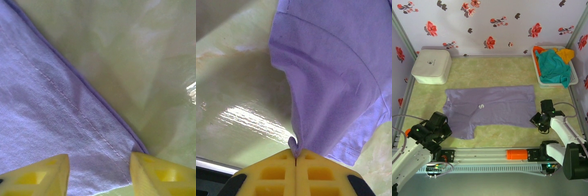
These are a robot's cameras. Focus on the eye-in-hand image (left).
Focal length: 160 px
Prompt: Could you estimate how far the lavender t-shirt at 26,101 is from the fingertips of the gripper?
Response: 5.8 centimetres

